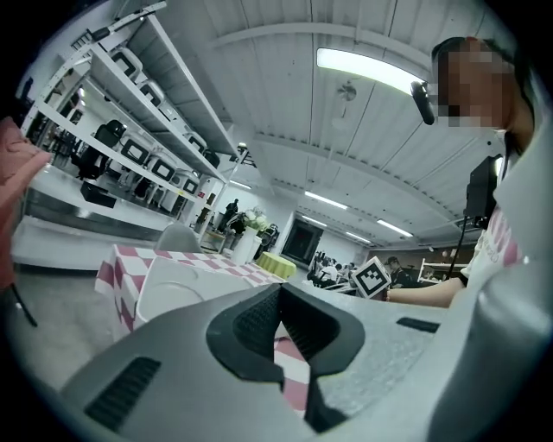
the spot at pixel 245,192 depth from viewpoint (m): 5.64
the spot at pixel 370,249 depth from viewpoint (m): 4.96
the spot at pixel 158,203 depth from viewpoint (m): 3.27
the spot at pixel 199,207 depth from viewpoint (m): 1.79
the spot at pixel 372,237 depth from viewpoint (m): 4.83
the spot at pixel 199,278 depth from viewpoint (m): 0.25
